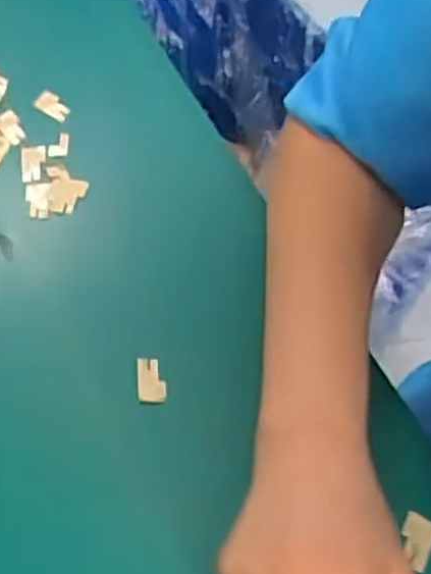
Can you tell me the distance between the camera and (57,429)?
476 millimetres

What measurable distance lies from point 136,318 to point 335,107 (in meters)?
0.183

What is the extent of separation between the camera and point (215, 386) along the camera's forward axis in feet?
1.638

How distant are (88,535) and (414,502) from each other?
0.200 m

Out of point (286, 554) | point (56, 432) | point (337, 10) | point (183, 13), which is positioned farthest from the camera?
point (337, 10)

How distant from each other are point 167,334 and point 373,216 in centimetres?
16.0

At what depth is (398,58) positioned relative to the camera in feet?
1.149

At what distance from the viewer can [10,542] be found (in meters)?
0.447

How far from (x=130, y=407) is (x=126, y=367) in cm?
2.6

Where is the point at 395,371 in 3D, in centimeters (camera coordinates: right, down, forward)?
(16.6, 8.0, 71.4)

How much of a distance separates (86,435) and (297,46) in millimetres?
479

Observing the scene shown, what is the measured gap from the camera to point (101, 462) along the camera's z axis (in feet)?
1.574

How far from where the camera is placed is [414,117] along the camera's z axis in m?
0.354

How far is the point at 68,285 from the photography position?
0.482 meters

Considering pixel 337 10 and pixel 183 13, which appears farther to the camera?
pixel 337 10

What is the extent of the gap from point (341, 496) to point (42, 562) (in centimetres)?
21.9

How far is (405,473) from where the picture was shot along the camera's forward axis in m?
0.412

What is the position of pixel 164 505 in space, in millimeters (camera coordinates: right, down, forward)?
(-33, 143, 480)

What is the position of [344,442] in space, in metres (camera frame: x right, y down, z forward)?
(0.059, 0.071, 0.344)

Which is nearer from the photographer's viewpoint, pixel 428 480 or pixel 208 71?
pixel 428 480

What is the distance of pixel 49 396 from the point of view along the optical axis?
0.479 metres

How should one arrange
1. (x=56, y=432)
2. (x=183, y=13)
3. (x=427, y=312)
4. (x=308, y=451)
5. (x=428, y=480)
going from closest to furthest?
(x=308, y=451), (x=428, y=480), (x=56, y=432), (x=427, y=312), (x=183, y=13)

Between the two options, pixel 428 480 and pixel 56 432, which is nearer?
pixel 428 480
